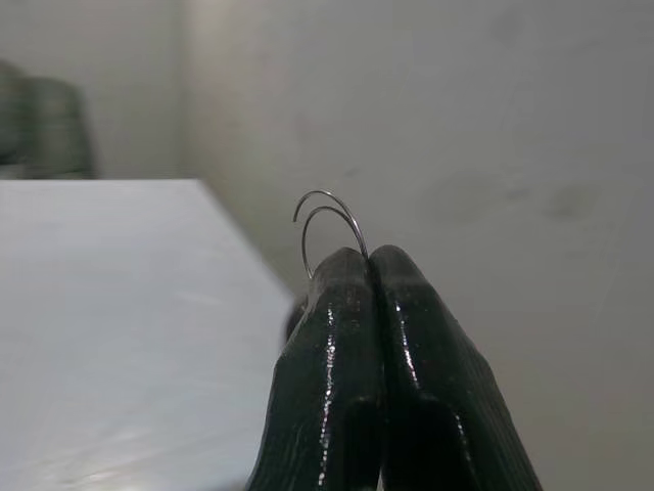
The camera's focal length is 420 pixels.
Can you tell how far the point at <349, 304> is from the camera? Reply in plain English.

It's about 0.070 m away.

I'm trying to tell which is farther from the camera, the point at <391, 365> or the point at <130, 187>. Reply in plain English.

The point at <130, 187> sits farther back.

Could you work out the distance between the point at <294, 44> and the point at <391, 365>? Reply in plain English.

Roughly 0.785 m in a straight line.

